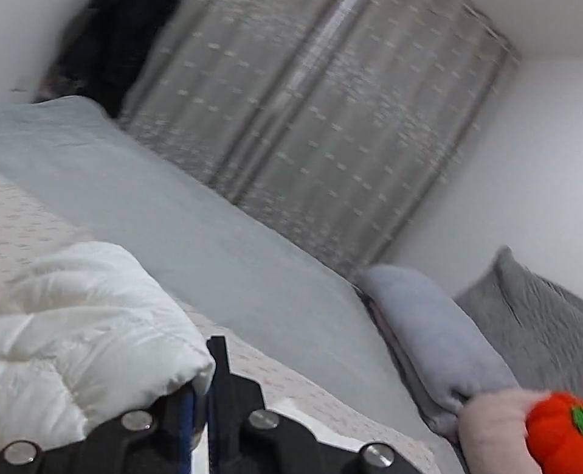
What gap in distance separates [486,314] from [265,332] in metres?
1.422

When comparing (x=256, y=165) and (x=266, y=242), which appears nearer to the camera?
(x=266, y=242)

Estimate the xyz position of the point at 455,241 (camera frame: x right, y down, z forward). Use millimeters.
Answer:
(1094, 20, 2293)

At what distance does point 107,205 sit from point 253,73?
5.737 feet

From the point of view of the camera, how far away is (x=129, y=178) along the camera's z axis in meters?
0.866

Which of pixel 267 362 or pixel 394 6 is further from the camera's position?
pixel 394 6

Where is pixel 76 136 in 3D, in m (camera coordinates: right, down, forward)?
(-0.562, -0.282, 0.859)

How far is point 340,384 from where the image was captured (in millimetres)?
680

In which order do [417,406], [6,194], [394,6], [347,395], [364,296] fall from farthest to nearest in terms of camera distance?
[394,6] → [364,296] → [417,406] → [347,395] → [6,194]

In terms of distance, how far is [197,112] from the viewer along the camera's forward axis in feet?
6.983

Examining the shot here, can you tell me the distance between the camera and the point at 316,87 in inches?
87.47

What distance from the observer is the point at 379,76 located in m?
2.279

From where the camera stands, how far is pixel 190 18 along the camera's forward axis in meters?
1.938

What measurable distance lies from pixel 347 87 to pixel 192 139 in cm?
104.7

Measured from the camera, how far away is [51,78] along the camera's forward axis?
165.0 centimetres

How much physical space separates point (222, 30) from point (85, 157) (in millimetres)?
1624

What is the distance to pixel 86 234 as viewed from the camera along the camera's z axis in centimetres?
49.9
